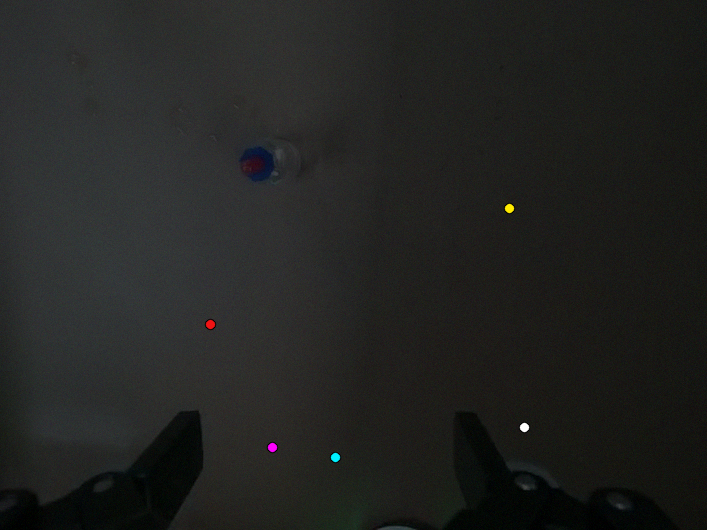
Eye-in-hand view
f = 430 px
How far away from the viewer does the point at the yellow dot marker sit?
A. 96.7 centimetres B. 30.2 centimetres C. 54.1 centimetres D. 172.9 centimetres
C.
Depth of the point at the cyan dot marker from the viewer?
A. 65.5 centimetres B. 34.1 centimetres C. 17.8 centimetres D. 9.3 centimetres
A.
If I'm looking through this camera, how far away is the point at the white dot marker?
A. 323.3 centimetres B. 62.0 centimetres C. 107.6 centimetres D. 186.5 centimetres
B.
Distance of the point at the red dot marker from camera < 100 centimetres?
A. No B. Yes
B.
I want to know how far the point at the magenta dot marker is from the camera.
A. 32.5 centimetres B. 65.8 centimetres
B.
